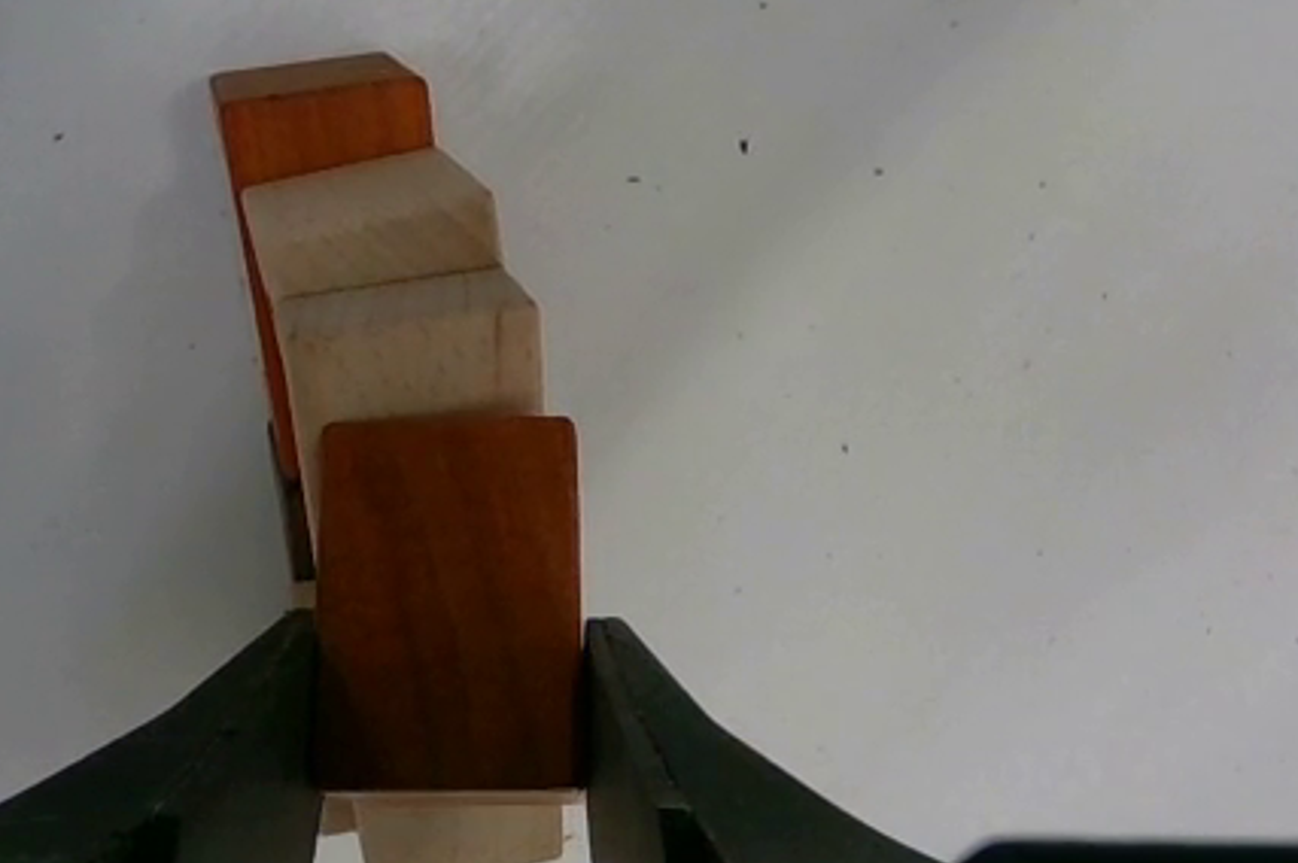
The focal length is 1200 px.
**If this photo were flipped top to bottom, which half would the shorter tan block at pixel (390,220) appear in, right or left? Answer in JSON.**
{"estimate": "left"}

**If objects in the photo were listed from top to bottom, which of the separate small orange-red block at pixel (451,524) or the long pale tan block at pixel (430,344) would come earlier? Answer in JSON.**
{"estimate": "the long pale tan block"}

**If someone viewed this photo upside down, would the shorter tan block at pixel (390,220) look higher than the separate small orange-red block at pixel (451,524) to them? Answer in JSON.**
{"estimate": "no"}

